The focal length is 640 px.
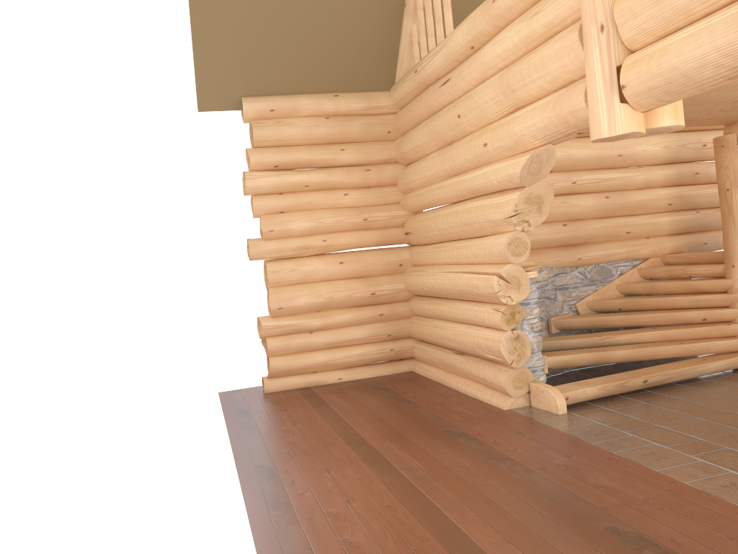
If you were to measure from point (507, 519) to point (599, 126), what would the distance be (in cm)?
300

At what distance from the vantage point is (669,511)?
4209 mm

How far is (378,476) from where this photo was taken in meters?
5.44

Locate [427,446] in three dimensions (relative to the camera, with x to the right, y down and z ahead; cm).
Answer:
(56, 162, 614)

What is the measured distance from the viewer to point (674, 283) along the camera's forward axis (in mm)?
8480

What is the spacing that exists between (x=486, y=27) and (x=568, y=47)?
5.59 feet

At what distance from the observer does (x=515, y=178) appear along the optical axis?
6.53 metres

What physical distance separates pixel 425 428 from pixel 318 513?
2.23 m

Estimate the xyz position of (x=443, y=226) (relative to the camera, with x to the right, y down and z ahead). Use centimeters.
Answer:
(99, -67, 847)

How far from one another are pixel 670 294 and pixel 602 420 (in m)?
3.12

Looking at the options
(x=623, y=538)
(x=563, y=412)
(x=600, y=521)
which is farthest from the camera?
(x=563, y=412)

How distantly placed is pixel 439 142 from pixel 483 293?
7.42ft

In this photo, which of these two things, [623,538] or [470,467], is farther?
[470,467]

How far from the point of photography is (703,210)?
9.35 metres

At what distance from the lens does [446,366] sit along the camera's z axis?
29.0 feet

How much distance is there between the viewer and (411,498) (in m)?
4.89

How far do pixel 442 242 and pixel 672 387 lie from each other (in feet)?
11.2

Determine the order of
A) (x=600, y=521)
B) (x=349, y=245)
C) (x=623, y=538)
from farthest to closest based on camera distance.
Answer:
(x=349, y=245) > (x=600, y=521) > (x=623, y=538)

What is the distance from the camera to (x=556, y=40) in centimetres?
554

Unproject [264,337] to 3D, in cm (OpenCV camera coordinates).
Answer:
(-156, 91, 958)

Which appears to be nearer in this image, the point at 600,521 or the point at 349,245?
the point at 600,521

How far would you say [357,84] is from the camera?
976 centimetres

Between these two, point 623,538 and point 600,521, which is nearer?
point 623,538
